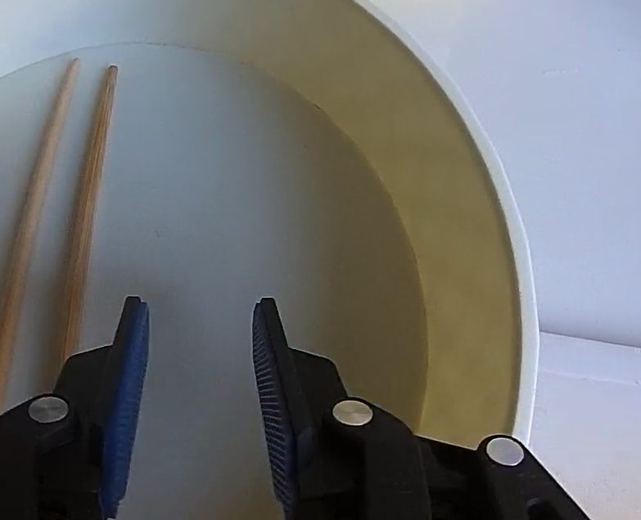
the spot at <305, 450> depth from viewpoint	3 in.
the spot at <575, 127> depth from viewpoint	8 in.
the spot at <543, 124> depth from viewpoint	8 in.
the spot at <624, 106> depth from viewpoint	9 in.
the spot at <305, 309> depth from viewpoint	6 in.
the spot at <6, 351> depth from viewpoint	6 in.
